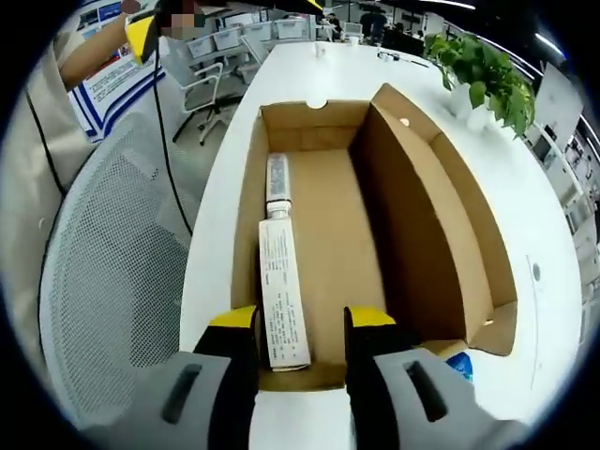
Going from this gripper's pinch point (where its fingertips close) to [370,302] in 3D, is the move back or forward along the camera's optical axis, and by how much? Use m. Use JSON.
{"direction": "forward", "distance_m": 0.055}

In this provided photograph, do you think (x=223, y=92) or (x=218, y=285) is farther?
(x=223, y=92)

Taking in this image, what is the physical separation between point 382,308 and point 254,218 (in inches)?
6.15

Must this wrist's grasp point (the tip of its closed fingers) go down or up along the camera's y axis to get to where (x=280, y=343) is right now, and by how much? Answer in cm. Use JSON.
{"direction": "down", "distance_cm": 2.7}

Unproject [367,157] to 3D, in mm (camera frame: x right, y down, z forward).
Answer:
(93, -91, 259)

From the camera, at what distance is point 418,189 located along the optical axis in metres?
0.15

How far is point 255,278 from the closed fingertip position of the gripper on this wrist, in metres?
0.06

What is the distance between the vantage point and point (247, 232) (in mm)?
160

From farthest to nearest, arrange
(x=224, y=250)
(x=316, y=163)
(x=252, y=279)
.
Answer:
(x=316, y=163), (x=224, y=250), (x=252, y=279)

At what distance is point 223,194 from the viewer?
0.27 m

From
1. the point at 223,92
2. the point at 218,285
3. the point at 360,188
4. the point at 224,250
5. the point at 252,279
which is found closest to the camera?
the point at 252,279

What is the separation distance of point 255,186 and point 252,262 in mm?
79

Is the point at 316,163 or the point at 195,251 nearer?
the point at 195,251

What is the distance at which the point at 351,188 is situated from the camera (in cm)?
25.5

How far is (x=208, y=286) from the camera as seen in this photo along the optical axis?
0.20 metres

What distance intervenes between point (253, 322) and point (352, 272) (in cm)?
13.5

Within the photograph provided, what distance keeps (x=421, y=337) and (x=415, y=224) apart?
0.337 feet

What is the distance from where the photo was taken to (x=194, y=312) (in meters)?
0.18

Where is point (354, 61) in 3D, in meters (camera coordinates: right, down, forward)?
(0.235, -0.701, 0.632)

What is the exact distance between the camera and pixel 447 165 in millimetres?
247

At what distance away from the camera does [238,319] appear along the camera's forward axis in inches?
3.56

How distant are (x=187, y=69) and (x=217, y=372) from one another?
210.2 cm

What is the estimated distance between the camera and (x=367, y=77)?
507 millimetres

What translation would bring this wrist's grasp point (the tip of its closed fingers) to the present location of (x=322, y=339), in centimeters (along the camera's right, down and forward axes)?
(0.9, 5.9, 3.9)

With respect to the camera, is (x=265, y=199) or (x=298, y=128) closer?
(x=265, y=199)

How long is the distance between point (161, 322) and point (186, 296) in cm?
5.8

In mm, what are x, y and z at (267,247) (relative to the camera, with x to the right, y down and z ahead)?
(-26, 20, 152)
